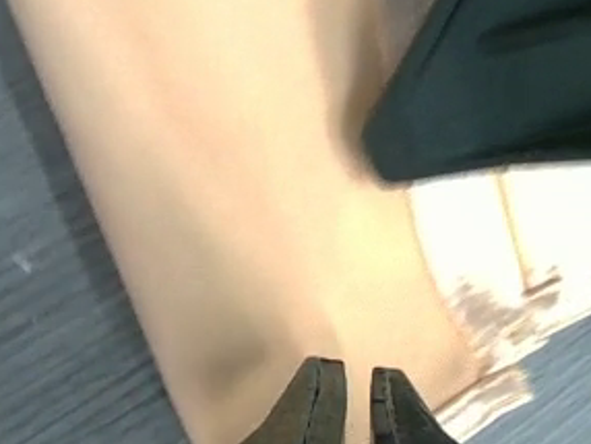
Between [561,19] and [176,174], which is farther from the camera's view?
[176,174]

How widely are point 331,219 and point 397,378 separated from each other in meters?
0.05

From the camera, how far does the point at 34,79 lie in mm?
148

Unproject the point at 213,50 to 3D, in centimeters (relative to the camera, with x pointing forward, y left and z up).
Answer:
(15.6, 1.5, 3.2)

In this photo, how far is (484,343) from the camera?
0.614 feet

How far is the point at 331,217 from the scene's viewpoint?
0.17 metres

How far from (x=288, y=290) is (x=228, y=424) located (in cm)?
3.0

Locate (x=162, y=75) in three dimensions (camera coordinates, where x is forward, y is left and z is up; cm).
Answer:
(15.1, 2.4, 2.6)

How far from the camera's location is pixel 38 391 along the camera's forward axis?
0.503 feet

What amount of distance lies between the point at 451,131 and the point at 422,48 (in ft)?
0.05

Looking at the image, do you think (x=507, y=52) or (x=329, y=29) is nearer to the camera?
(x=507, y=52)

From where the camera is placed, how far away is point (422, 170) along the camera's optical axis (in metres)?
0.16

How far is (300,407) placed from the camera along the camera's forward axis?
118 millimetres

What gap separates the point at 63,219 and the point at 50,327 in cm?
2.0

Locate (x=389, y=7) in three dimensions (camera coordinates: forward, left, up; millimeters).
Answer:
(167, -19, 43)

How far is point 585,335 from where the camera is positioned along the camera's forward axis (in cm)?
20.1

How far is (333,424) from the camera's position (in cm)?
11.3

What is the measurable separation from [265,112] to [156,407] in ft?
0.20

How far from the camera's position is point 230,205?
159mm

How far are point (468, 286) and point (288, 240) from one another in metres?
0.05
